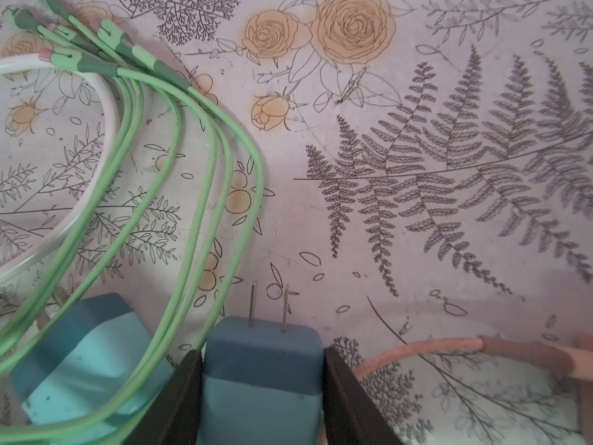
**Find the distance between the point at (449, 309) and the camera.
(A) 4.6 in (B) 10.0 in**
A

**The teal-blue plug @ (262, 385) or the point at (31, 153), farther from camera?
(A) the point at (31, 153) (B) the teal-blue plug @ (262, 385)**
A

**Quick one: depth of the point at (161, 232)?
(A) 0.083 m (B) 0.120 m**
B

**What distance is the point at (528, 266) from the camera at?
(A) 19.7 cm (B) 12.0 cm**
B

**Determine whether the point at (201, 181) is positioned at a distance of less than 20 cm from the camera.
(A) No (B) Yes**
B

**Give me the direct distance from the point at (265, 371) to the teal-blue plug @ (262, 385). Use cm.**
0.4 cm.

